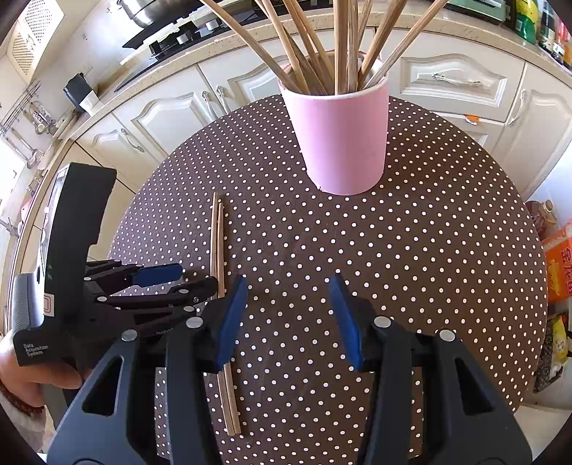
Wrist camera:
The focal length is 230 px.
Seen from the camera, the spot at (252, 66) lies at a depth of 15.9 inches.
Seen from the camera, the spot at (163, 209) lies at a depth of 10.8 inches.
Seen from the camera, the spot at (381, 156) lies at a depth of 6.8 inches.
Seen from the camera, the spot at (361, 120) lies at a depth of 5.0 inches.
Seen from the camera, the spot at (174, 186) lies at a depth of 11.2 inches.
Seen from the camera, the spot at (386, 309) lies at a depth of 6.2 inches.
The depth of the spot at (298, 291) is 7.3 inches.
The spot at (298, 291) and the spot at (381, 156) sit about 5.3 inches from each other.
